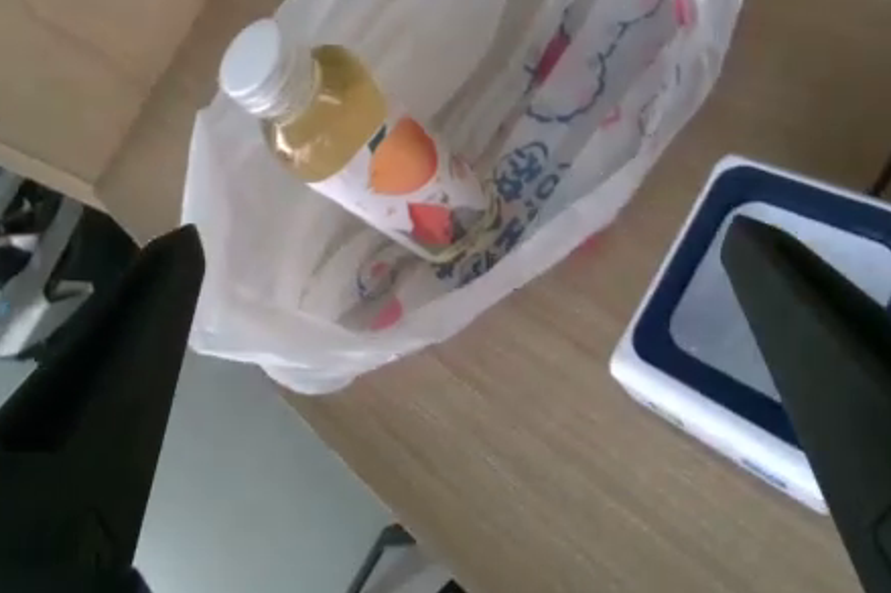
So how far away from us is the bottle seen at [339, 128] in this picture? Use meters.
It's roughly 0.301 meters from the lens.
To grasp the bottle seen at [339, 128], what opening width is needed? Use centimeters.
5.5 centimeters, roughly.
